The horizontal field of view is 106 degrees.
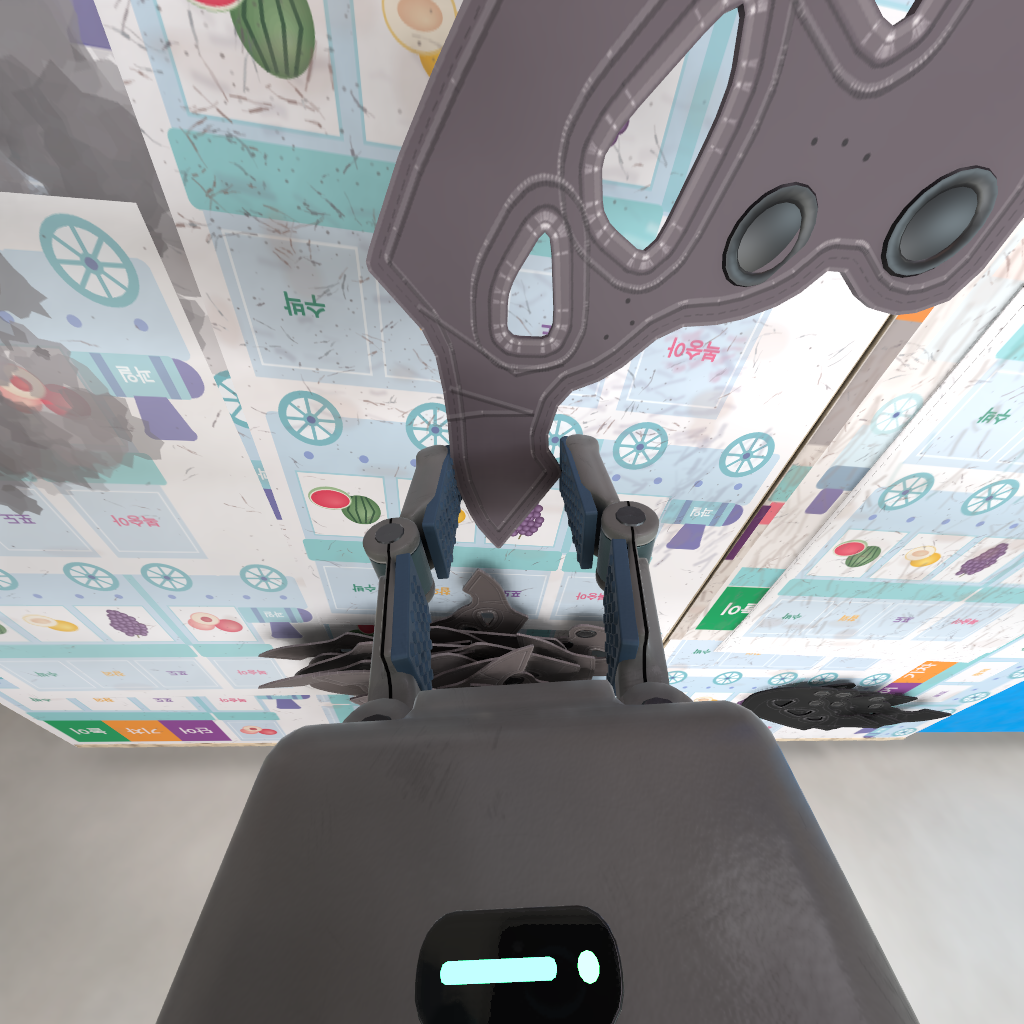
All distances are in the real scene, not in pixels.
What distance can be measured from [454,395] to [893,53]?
0.122 metres

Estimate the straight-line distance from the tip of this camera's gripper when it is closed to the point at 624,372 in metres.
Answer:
0.166

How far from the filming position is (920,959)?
0.682 m

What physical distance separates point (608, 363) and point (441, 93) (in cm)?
7.3

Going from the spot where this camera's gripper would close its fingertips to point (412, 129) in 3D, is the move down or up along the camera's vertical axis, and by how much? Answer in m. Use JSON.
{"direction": "up", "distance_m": 0.077}

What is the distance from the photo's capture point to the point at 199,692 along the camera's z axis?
0.519m

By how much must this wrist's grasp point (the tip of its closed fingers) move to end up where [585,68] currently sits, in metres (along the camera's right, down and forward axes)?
(0.016, -0.085, -0.056)

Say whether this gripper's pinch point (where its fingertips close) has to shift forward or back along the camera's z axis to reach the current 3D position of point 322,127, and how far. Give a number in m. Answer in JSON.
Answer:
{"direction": "forward", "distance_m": 0.039}

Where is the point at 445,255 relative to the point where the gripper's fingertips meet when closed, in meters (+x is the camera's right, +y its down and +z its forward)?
(-0.017, -0.060, -0.036)

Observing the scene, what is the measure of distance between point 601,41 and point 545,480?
0.108 metres

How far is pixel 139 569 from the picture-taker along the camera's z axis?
1.175 feet

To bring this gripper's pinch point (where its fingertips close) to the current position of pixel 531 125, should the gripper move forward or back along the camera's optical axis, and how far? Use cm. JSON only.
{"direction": "back", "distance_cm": 5.1}

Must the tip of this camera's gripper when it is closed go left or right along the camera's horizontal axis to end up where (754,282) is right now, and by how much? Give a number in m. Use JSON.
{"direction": "right", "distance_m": 0.068}

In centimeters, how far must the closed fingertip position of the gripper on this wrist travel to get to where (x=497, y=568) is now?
25.2

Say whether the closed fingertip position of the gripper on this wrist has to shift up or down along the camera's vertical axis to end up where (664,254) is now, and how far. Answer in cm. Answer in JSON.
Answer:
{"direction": "up", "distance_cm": 6.1}

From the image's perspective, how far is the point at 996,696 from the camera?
69.4cm

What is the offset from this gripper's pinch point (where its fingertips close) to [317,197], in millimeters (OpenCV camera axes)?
(-96, -149, 54)

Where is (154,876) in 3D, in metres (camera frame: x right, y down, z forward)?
(-0.612, 0.624, 0.653)

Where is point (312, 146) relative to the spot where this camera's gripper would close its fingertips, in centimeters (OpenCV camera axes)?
(-9.3, -16.3, 4.2)

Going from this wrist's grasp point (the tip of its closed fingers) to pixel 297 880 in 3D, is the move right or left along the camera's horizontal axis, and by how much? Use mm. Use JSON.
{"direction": "left", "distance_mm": 22}
